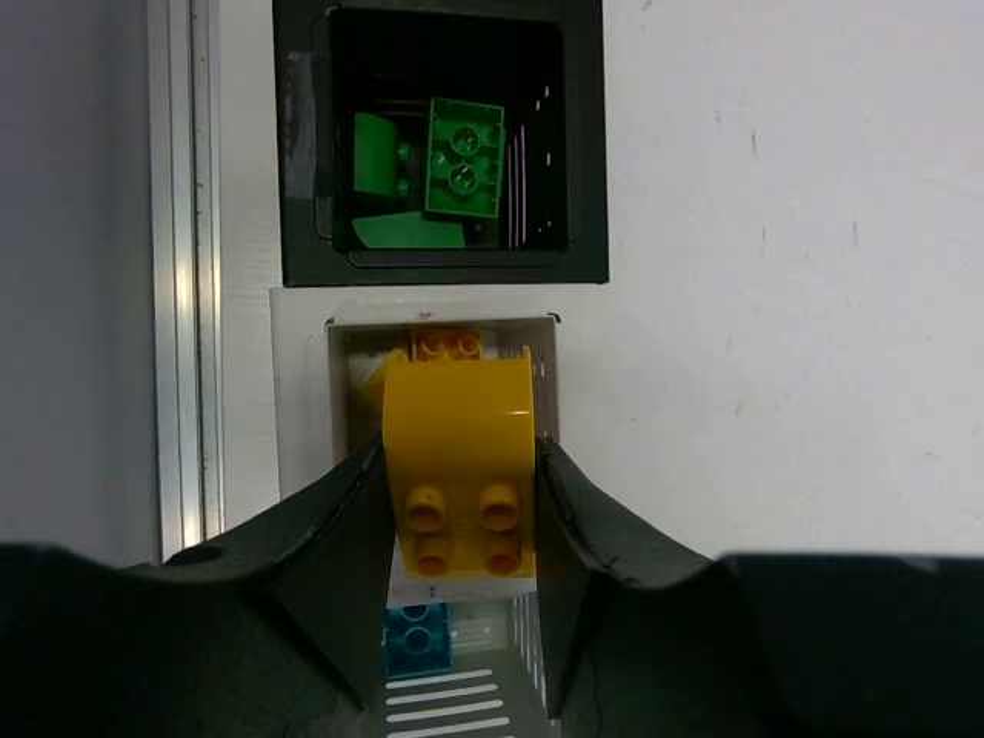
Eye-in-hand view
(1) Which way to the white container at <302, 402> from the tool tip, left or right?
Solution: Left
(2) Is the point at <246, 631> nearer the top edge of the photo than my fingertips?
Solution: No
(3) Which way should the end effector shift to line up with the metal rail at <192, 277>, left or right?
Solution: Left
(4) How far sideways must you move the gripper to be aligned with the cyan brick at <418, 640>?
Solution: 0.029 m left
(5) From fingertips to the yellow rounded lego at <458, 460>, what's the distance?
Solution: 0.017 m
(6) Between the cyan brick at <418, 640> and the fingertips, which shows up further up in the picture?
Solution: The fingertips
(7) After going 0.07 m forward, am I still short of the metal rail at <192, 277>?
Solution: Yes
